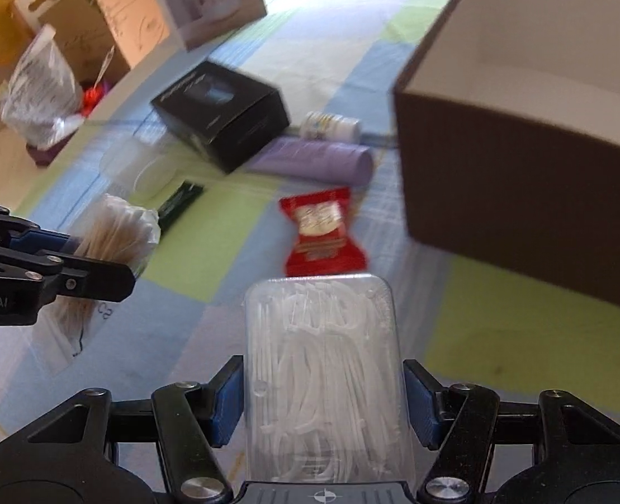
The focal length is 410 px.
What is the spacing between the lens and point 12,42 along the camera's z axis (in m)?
1.065

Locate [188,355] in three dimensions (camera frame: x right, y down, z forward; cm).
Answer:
(-7.9, 6.6, 25.7)

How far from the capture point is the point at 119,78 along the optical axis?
3.618ft

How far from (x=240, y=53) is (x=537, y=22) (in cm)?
34.9

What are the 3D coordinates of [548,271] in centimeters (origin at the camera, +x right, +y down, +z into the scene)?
(14.2, 1.1, 22.1)

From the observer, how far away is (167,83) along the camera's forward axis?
1.598ft

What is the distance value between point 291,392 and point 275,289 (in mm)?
36

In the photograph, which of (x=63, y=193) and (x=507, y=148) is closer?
(x=507, y=148)

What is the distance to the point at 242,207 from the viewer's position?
32.6cm

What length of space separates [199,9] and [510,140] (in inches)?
19.30

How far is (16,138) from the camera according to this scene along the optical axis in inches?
47.39

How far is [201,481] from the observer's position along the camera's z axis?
58 millimetres

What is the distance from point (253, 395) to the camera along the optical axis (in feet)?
0.401

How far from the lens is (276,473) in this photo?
0.354 ft

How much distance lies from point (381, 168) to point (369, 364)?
222mm

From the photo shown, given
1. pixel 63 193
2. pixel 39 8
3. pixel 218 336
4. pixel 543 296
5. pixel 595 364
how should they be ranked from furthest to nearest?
pixel 39 8 → pixel 63 193 → pixel 218 336 → pixel 543 296 → pixel 595 364

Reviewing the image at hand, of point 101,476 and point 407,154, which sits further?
point 407,154

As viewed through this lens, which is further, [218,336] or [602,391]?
[218,336]

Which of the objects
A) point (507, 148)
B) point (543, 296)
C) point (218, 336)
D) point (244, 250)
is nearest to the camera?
point (507, 148)

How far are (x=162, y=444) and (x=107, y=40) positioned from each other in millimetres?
1275

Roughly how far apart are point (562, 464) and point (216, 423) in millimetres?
75

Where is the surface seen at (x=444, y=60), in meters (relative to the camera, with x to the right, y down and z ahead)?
(0.087, -0.126, 0.243)

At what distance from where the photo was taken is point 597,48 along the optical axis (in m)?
0.285
